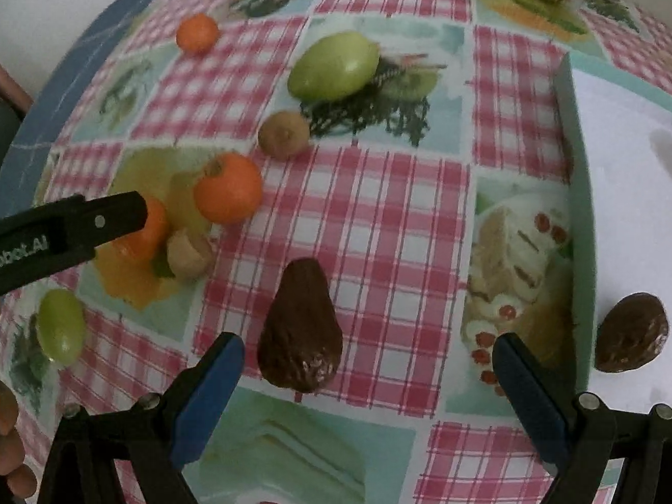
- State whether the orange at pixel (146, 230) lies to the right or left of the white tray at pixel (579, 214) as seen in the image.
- Left.
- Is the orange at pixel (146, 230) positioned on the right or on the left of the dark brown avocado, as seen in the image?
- Left.
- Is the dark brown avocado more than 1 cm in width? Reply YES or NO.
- YES.
